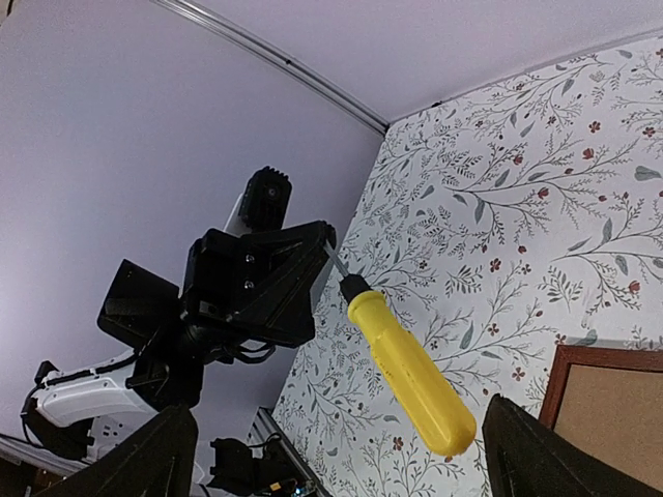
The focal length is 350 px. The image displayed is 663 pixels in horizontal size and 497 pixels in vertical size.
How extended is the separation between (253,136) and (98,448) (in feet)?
2.110

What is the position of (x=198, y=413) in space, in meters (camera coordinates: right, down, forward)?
(-0.293, 0.363, 0.673)

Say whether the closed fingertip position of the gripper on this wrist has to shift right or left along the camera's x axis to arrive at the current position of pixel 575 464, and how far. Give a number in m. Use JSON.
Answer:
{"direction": "right", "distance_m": 0.051}

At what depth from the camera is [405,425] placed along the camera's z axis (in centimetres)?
39.5

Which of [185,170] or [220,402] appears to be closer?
[185,170]

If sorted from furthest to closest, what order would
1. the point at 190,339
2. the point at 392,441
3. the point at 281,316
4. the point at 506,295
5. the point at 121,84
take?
1. the point at 121,84
2. the point at 392,441
3. the point at 506,295
4. the point at 190,339
5. the point at 281,316

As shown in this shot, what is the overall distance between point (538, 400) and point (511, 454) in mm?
257

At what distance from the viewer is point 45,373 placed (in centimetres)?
33.2

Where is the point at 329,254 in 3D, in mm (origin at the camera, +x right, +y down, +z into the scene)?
(-2, 4, 212)

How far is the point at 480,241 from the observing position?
16.75 inches

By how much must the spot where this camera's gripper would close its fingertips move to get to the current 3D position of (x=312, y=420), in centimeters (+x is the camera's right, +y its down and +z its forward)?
(-3.7, 24.7, 46.4)

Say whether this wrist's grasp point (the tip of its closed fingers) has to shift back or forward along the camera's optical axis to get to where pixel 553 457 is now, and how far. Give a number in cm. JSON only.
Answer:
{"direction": "back", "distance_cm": 3.4}

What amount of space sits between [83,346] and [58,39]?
64.1 centimetres

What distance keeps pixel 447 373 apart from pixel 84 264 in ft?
2.124

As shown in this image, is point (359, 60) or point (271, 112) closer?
point (359, 60)

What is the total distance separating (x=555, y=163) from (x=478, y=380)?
0.271 metres

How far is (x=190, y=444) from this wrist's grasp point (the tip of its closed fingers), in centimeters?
4.9

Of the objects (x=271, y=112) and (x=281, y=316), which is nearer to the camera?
(x=281, y=316)

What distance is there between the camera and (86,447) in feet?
1.138

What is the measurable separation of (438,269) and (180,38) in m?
0.693

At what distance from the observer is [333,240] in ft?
0.697

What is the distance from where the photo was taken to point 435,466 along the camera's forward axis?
328mm

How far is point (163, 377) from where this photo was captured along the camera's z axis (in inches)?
11.62

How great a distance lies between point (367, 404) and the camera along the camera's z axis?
0.469 meters

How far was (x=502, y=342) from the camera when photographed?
0.338 m

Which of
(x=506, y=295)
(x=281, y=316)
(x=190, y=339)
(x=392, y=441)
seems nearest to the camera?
(x=281, y=316)

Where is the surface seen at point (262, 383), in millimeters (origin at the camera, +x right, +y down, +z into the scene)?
(-158, 306, 741)
